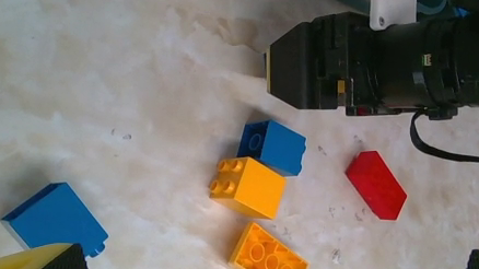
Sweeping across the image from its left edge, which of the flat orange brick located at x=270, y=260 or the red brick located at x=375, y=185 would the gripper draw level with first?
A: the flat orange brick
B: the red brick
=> A
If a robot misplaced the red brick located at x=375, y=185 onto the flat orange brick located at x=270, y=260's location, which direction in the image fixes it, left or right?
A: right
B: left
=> A
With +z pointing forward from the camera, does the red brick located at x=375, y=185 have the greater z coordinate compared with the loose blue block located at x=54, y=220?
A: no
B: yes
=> B
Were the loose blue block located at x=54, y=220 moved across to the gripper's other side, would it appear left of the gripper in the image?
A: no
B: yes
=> A
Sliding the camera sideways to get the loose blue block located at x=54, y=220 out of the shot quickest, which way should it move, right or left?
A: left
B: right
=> B
